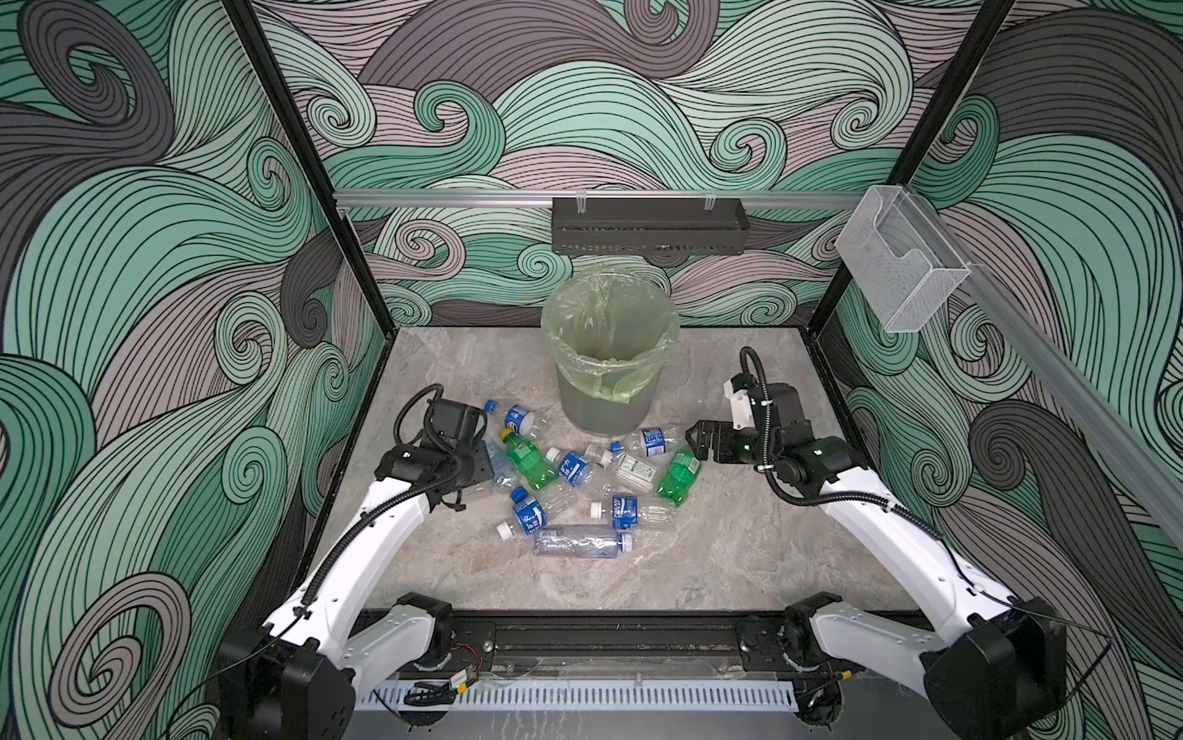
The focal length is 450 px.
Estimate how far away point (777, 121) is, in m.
0.866
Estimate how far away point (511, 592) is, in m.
0.807
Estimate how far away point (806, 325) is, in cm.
126.5
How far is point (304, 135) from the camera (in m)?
0.864
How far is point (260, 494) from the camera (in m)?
0.789
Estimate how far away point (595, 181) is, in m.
0.957
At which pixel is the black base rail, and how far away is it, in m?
(503, 643), 0.764 m
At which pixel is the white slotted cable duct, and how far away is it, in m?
(527, 694), 0.711 m
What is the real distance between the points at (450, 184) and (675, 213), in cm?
49.1
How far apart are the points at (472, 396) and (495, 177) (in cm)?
50.1
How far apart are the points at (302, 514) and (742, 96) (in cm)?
118.3
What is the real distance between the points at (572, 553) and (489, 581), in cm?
16.3
